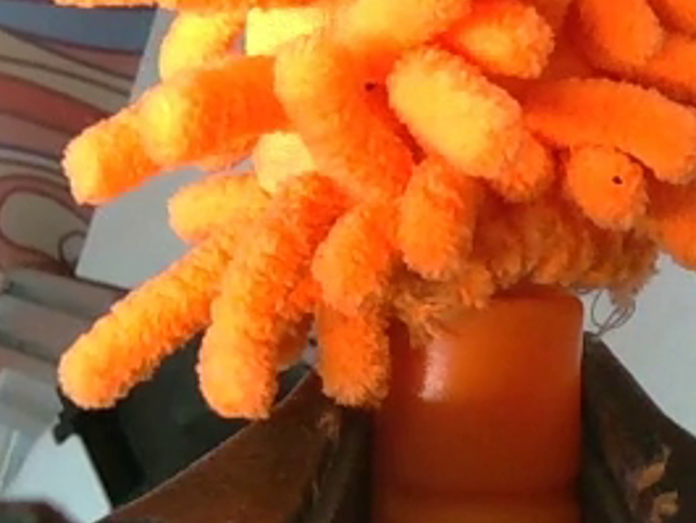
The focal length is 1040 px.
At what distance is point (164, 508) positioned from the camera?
0.085 m

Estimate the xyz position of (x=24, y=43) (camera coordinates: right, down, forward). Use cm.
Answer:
(-19.3, -13.2, 65.6)

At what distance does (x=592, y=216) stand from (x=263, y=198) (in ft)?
0.118

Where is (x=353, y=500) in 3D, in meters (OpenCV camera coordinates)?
(0.001, 0.021, 0.095)

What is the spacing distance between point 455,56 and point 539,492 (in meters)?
0.046

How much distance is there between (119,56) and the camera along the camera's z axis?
0.703 meters

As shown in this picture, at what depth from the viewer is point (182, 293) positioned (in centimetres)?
11.0

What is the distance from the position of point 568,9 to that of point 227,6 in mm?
35

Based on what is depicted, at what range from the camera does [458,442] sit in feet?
0.352

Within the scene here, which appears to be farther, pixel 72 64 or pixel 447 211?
pixel 72 64

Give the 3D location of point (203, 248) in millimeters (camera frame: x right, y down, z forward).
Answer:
(-15, -1, 113)

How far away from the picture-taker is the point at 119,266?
23.93 inches

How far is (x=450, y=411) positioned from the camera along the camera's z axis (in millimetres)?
108

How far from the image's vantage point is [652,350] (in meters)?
0.391

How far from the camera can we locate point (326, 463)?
0.312 feet

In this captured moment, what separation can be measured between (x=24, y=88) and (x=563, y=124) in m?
0.604

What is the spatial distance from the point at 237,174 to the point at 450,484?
1.65 inches

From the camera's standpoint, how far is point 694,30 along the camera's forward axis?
0.110 meters

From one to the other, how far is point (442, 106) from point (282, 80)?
17 millimetres

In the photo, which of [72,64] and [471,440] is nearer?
[471,440]
